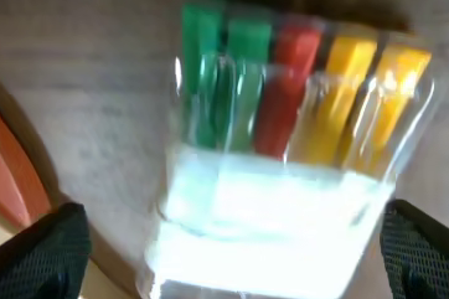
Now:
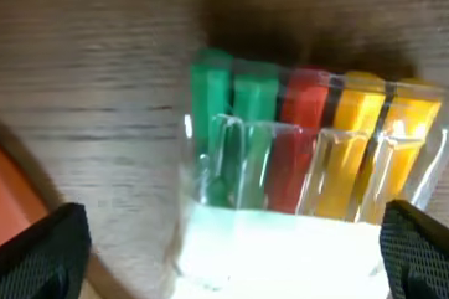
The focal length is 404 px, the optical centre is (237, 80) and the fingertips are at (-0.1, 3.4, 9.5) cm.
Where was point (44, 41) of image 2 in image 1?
out of view
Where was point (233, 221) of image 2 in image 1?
[222, 166]
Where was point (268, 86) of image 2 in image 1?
[262, 29]
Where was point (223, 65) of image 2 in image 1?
[217, 7]
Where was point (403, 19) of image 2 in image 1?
out of view
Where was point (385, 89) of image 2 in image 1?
[377, 39]
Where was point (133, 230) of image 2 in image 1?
[118, 183]
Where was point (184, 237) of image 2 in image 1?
[170, 182]
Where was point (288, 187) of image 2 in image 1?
[277, 132]
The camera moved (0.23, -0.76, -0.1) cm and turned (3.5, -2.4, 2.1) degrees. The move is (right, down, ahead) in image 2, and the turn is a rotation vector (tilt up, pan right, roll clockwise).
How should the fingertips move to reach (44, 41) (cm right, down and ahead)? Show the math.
Match in image 1: out of view, so can't triangulate
Depth: about 12.2 cm
Right of the camera = (x - centre x) * depth / focal length = (44 - 237) * 12.2 / 404 = -5.8 cm
Down from the camera = (y - centre y) * depth / focal length = (41 - 80) * 12.2 / 404 = -1.2 cm
From the fingertips = (right, down, depth) - fingertips = (-5.8, -1.2, 12.2) - (-0.1, 3.4, 9.5) = (-5.7, -4.6, 2.7) cm
Would the fingertips close on that exact spot? no
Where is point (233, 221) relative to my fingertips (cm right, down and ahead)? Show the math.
Match in image 1: (222, 166)
Lens distortion: small
With the camera's turn undone = (222, 166) rotated by (-3.5, 2.4, -2.1) degrees = (242, 192)
Disparity in y = 192 - 221 = -29 px
Pixels from centre = 192 - 80 = 112 px
Depth = (focal length * move down - pixels from centre * move ahead) / disparity = (404 * (-0.76) - 112 * (-0.1)) / (-29) = (-307.04 - (-11.2)) / (-29) = -295.84 / (-29) = 10.2 cm
Right of the camera = (x - centre x) * depth / focal length = (233 - 237) * 10.2 / 404 = -0.1 cm
Down from the camera = (y - centre y) * depth / focal length = (221 - 80) * 10.2 / 404 = 3.6 cm
From the fingertips = (right, down, depth) - fingertips = (-0.1, 3.6, 10.2) - (-0.1, 3.4, 9.5) = (0.0, 0.2, 0.7) cm
Would the fingertips close on that exact spot? maybe
